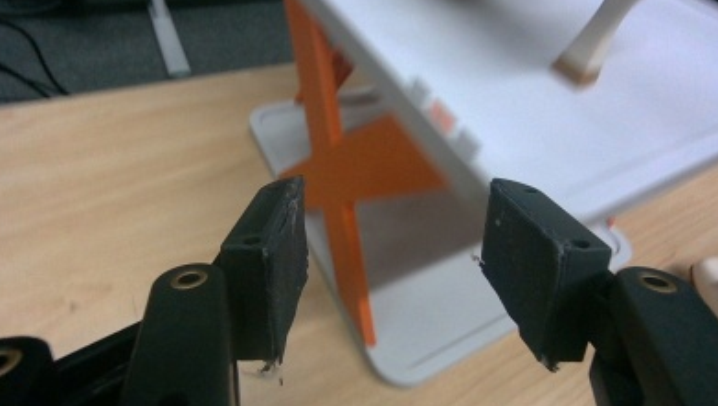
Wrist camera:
**Who's farther from the camera here, the surface at (509, 254) or the surface at (504, 87)?**
surface at (504, 87)

**Give the depth of the surface at (316, 247) relative to the camera. In centimetres, please.**
27.5

**distance from camera to the surface at (120, 355) (centimetres)?**
6.7

